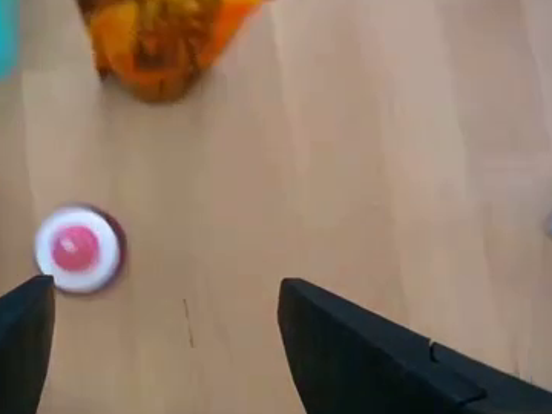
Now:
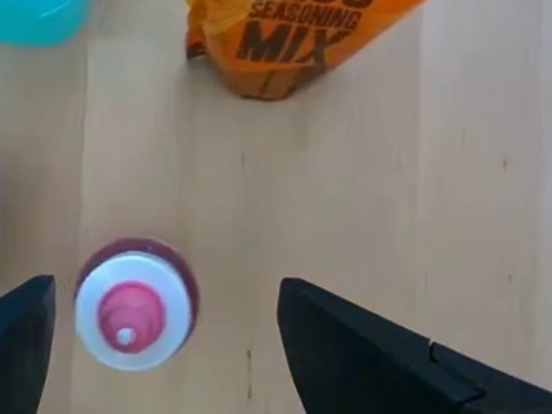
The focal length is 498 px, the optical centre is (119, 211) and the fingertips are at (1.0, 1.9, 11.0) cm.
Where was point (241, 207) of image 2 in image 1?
[161, 194]
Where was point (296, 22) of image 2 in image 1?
[170, 38]
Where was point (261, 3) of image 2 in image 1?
[141, 29]
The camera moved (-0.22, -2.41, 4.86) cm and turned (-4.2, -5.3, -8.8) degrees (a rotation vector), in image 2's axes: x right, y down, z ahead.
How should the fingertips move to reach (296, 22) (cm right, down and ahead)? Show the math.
Same point in image 1: (170, 38)
Lens distortion: small
With the camera's turn undone = (170, 38) rotated by (4.2, 5.3, 8.8) degrees = (249, 7)
Disparity in x = 249 − 296 = -47 px
Pixels from centre = 249 − 119 = 130 px
Depth = (focal length × move right − pixels from centre × move ahead) ÷ disparity = (498 × (-0.22) − 130 × 4.86) ÷ (-47) = (-109.56 − 631.8) ÷ (-47) = -741.36 ÷ (-47) = 15.8 cm
Right of the camera = (x − centre x) × depth ÷ focal length = (296 − 119) × 15.8 ÷ 498 = 5.6 cm
Down from the camera = (y − centre y) × depth ÷ focal length = (22 − 211) × 15.8 ÷ 498 = -6.0 cm
Offset = (right, down, depth) − fingertips = (5.6, -6.0, 15.8) − (1.0, 1.9, 11.0) = (4.6, -7.9, 4.8) cm
Between the fingers? no
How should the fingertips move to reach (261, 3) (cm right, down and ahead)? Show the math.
Same point in image 1: (141, 29)
Lens distortion: small
With the camera's turn undone = (141, 29) rotated by (4.2, 5.3, 8.8) degrees = (220, -6)
Disparity in x = 220 − 261 = -41 px
Pixels from centre = 220 − 119 = 101 px
Depth = (focal length × move right − pixels from centre × move ahead) ÷ disparity = (498 × (-0.22) − 101 × 4.86) ÷ (-41) = (-109.56 − 490.86) ÷ (-41) = -600.42 ÷ (-41) = 14.6 cm
Right of the camera = (x − centre x) × depth ÷ focal length = (261 − 119) × 14.6 ÷ 498 = 4.2 cm
Down from the camera = (y − centre y) × depth ÷ focal length = (3 − 211) × 14.6 ÷ 498 = -6.1 cm
Offset = (right, down, depth) − fingertips = (4.2, -6.1, 14.6) − (1.0, 1.9, 11.0) = (3.2, -8.0, 3.6) cm
Between the fingers? no
